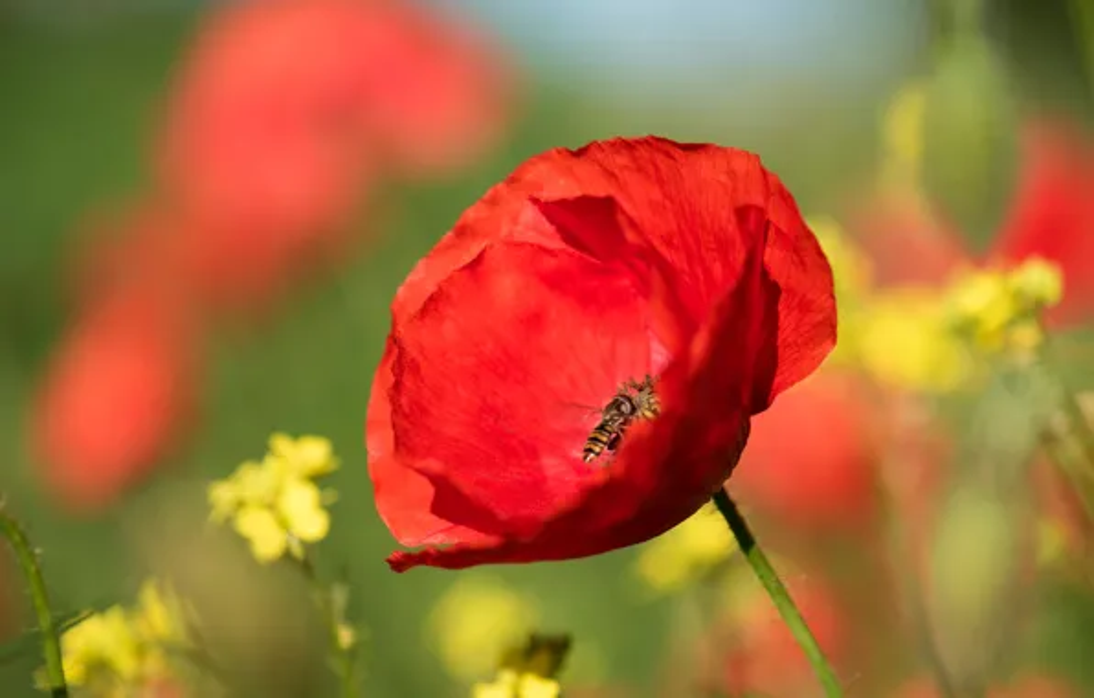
Input: 3.4 centimetres wide hole, the red poppy flower at (584, 337) pass or not
Return JSON.
Output: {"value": false}
Input: Set the gripper width for the yellow wildflower at (278, 496): how wide is it, in cm? Return JSON.
Output: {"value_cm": 1.6}
Input: what depth is the red poppy flower at (584, 337) at
Report lengths in cm. Return JSON.
Output: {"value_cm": 32.0}
Input: Could you estimate how far the yellow wildflower at (278, 496) is from the camera, in cm? Return JSON.
Output: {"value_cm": 31.3}
